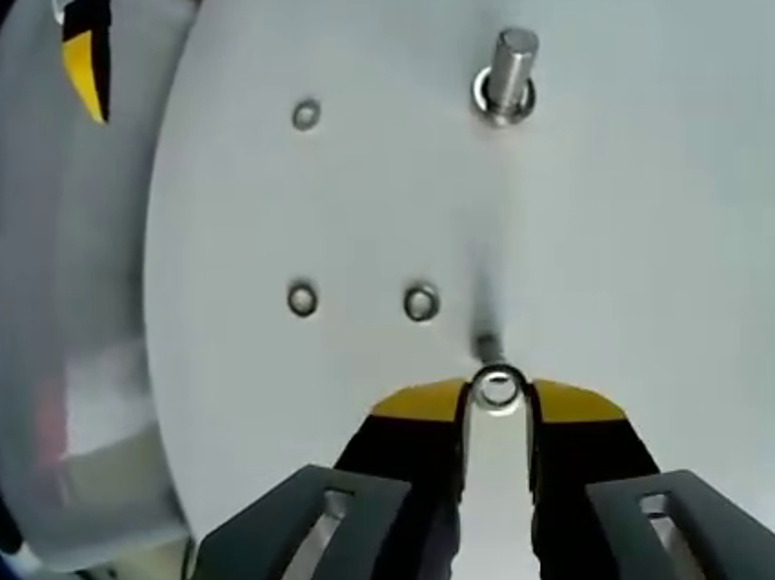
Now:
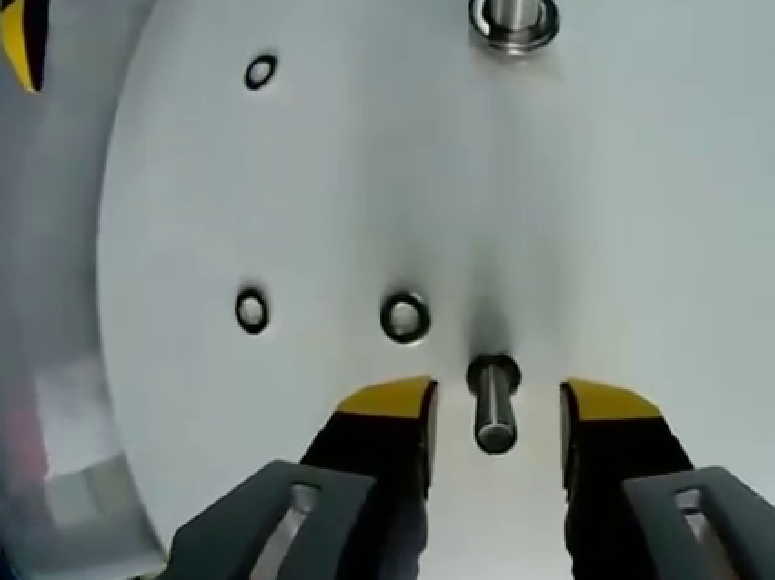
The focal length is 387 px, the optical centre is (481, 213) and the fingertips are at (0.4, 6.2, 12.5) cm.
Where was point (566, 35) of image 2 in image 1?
[544, 106]
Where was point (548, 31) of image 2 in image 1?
[528, 107]
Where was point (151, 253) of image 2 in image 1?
[203, 253]
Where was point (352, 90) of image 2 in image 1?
[382, 139]
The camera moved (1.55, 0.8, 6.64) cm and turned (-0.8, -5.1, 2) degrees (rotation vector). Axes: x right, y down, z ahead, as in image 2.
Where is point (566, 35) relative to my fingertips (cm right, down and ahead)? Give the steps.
Same point in image 1: (544, 106)
Lens distortion: too large to triangulate
Depth ≈ 15.6 cm
Right of the camera ≈ 3.8 cm
Down from the camera ≈ -7.9 cm
From the fingertips = (right, down, depth) − fingertips = (3.8, -7.9, 15.6) − (0.4, 6.2, 12.5) = (3.4, -14.1, 3.1) cm
If I closed now, would that point be between the fingertips? no
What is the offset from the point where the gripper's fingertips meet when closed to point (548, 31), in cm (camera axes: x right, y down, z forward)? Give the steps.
Same point in image 1: (528, 107)
Lens distortion: too large to triangulate
Depth ≈ 13.9 cm
Right of the camera ≈ 2.7 cm
Down from the camera ≈ -7.2 cm
From the fingertips = (right, down, depth) − fingertips = (2.7, -7.2, 13.9) − (0.4, 6.2, 12.5) = (2.3, -13.4, 1.4) cm
If I closed now, would that point be between the fingertips? no
